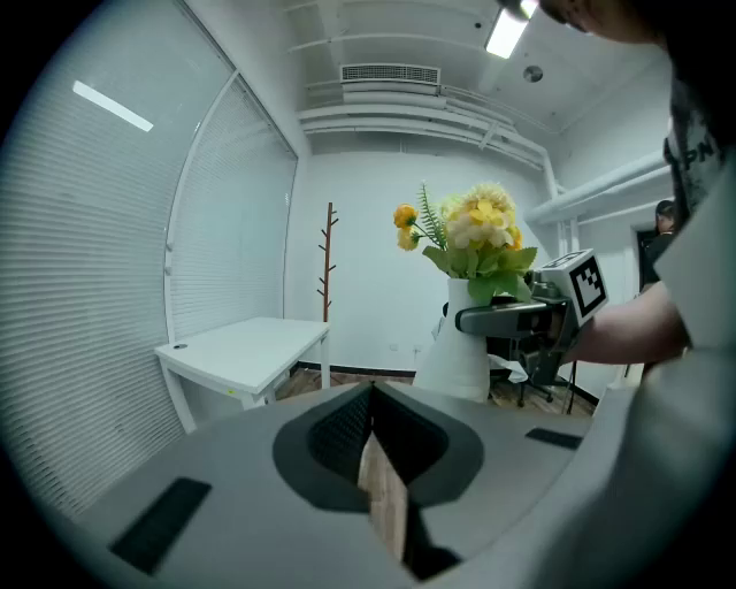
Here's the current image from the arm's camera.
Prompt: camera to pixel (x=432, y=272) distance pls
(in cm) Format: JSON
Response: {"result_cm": 179}

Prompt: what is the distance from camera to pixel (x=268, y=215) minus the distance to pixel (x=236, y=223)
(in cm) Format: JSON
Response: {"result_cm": 33}

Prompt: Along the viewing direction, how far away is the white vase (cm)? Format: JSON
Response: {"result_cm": 18}

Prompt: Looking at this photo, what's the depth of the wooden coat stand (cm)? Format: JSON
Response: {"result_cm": 145}

